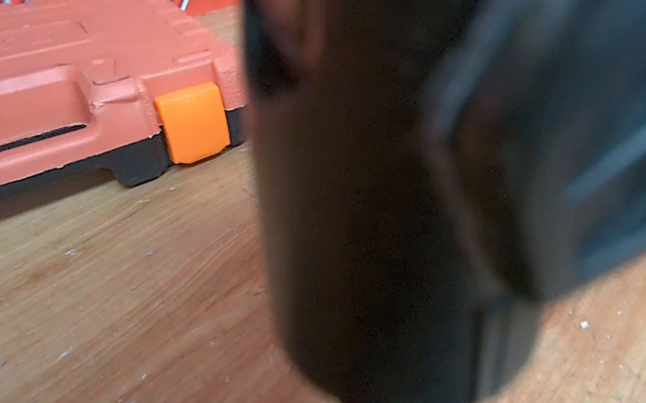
- Guess how far the point at (x=119, y=317) is from the lens.
- I'd estimate 23.0 cm.
- farther from camera: the point at (x=536, y=386) or the point at (x=18, y=90)?
- The point at (x=18, y=90), by depth.
- So how far is the point at (x=640, y=291) from the point at (x=536, y=386)?
- Looks like 7.6 cm.
- Depth of the point at (x=640, y=291) from the viewer?
- It's roughly 20.8 cm from the lens.
- please estimate depth for the point at (x=51, y=217)
- The depth is 28.9 cm.
